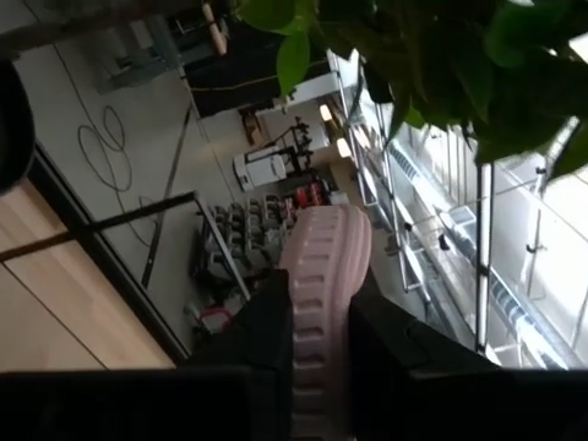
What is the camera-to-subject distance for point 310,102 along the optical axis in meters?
4.615

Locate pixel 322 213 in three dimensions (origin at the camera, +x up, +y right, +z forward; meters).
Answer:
(0.002, 0.007, 0.101)

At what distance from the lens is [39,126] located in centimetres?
177.5

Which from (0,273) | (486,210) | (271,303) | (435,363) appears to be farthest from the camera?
(486,210)

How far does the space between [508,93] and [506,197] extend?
168.12 inches

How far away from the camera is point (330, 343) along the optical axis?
8.0cm

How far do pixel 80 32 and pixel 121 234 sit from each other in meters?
2.228

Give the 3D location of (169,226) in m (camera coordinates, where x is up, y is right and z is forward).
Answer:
(-0.042, -0.937, 2.936)

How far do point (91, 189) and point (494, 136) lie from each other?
2255mm

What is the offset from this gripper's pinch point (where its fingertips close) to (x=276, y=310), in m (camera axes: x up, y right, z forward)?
(0.002, -0.008, -0.031)

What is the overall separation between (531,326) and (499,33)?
4.457m

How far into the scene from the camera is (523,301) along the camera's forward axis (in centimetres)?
390.9

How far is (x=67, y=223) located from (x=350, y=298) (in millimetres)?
392

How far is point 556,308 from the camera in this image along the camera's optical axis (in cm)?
376.2

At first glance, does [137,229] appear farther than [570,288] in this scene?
No

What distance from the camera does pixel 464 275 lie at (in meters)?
4.360

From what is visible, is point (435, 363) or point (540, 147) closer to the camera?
point (435, 363)

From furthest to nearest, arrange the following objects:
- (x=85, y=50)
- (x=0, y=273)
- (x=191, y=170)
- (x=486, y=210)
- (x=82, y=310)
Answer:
1. (x=191, y=170)
2. (x=486, y=210)
3. (x=85, y=50)
4. (x=82, y=310)
5. (x=0, y=273)

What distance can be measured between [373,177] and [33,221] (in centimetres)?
462.6

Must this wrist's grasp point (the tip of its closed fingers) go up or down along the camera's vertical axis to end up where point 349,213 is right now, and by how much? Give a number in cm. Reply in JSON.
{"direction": "up", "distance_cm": 2.2}

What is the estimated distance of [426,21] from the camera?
0.133 m

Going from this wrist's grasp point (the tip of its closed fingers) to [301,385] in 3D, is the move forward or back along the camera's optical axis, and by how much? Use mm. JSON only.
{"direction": "back", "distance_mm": 33}

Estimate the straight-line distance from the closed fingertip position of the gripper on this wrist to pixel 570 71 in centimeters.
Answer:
10.7

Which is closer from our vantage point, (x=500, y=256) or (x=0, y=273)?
(x=0, y=273)

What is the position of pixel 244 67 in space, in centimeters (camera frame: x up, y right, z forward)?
(153.1, -50.4, 396.8)

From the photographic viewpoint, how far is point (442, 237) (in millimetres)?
4741

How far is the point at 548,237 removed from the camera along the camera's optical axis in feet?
11.833
